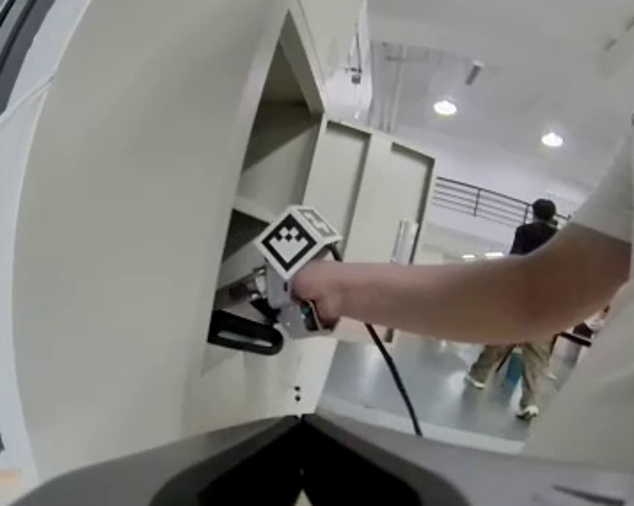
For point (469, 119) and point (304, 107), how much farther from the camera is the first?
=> 4.81 meters
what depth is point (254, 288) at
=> 0.34 meters
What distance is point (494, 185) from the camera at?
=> 5.87 meters
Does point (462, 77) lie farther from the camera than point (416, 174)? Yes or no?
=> yes
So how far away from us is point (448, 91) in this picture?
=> 4.81 meters
